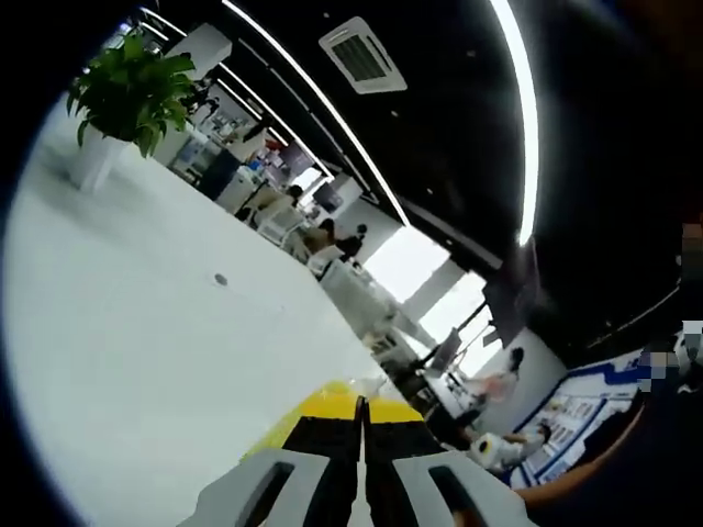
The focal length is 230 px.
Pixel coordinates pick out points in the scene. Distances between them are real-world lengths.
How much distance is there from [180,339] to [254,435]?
174 mm

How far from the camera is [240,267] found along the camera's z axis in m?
0.618

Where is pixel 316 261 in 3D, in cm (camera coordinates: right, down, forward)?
(-68.4, -36.0, 335.0)

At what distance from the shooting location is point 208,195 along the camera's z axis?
6.819 feet

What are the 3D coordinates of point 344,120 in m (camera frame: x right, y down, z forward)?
(-0.338, -2.901, 3.290)

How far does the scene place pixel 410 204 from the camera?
5.012 meters

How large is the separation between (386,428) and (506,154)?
288.5cm

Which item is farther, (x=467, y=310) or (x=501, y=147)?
(x=467, y=310)

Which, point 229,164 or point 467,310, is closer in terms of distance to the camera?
point 229,164

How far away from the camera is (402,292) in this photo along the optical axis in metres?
5.410

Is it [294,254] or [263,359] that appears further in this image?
[294,254]

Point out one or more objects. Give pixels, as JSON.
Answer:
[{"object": "desk", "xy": [132, 363]}, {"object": "yellow block", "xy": [339, 405]}]

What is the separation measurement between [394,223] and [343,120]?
127.46 inches

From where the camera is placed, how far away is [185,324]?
11.32 inches

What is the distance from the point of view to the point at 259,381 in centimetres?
34.5

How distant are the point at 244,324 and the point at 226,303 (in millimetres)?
61

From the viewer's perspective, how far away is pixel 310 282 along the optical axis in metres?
1.142

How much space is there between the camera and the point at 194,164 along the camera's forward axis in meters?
1.977
